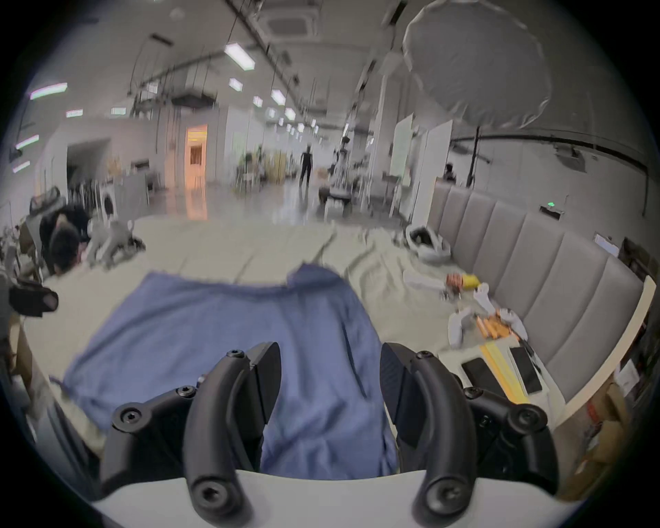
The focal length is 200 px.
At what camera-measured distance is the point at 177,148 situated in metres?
4.807

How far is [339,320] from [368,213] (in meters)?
3.714

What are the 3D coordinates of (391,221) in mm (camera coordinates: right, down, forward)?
(1181, -828, 3581)

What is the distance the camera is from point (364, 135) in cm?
589.5

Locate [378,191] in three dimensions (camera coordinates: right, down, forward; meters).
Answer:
(1.325, -2.005, 5.008)

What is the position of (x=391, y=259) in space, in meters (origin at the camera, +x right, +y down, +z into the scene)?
(0.241, -0.020, 0.752)

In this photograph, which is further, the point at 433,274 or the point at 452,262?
the point at 452,262

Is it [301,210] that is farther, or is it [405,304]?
[301,210]

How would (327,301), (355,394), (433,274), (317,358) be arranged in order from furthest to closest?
(433,274), (327,301), (317,358), (355,394)

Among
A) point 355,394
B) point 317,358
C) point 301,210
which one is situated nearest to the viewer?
point 355,394

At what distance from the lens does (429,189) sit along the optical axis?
2.621 m

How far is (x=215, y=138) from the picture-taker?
16.747ft

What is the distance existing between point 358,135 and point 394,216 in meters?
4.094

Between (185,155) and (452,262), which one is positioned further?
(185,155)

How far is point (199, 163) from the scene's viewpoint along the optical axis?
210.76 inches

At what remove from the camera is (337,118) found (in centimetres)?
577.3

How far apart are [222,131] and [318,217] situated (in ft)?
17.750

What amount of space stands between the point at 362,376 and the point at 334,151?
430.8 centimetres

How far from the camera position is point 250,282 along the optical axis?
0.515 meters

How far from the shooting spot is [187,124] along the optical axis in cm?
454.2

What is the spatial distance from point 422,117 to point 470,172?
18.319 ft

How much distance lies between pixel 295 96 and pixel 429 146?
5.769m

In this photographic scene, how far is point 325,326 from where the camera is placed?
16.14 inches
